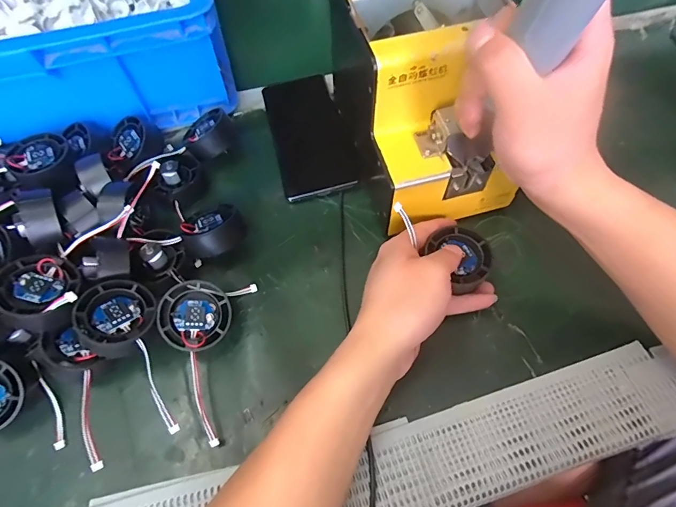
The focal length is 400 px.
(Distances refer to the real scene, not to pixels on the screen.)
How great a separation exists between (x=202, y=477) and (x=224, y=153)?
0.303m

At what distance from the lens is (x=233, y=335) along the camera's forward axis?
12.65 inches

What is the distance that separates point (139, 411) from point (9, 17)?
1.627ft

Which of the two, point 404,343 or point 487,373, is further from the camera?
point 487,373

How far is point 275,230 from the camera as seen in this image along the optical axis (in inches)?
14.65

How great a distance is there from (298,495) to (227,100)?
0.381m

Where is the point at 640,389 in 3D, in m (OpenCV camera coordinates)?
(0.225, 0.100, 0.293)

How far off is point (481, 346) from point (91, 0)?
59.6cm

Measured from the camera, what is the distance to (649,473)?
42.6cm

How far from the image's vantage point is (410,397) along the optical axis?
30.2 cm

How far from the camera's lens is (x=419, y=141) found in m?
0.314

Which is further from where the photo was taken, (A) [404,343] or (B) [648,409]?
(B) [648,409]

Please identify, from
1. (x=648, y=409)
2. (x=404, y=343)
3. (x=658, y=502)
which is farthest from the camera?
(x=658, y=502)

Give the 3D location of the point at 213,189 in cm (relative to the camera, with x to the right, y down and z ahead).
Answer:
(-12.9, -6.6, 40.9)

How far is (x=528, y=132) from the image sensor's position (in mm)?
213

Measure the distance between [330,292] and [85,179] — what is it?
9.42 inches

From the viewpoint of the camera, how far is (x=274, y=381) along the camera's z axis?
0.991 ft

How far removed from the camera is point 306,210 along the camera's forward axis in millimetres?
383

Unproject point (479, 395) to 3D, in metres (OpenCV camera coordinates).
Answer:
(0.105, 0.105, 0.293)

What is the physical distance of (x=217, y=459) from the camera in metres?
0.280

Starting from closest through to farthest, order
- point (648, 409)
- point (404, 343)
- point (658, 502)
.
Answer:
point (404, 343) → point (648, 409) → point (658, 502)

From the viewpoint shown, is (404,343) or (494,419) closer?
(404,343)

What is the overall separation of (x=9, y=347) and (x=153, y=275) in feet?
0.367
